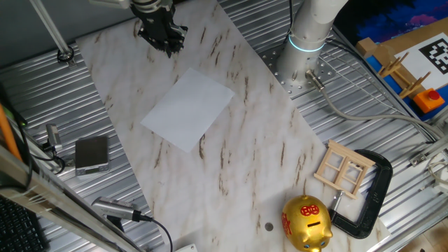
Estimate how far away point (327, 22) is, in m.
0.971
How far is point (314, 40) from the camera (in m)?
1.030
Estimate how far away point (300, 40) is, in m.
1.048
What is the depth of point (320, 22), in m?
0.964
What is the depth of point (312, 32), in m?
1.002
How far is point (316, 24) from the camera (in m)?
0.970
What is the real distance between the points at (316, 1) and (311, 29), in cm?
11.4
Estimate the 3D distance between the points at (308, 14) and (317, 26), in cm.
5.1
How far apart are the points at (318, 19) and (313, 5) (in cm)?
5.7
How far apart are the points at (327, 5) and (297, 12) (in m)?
0.124
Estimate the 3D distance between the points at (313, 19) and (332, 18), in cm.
5.6
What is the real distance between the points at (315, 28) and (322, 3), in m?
0.104
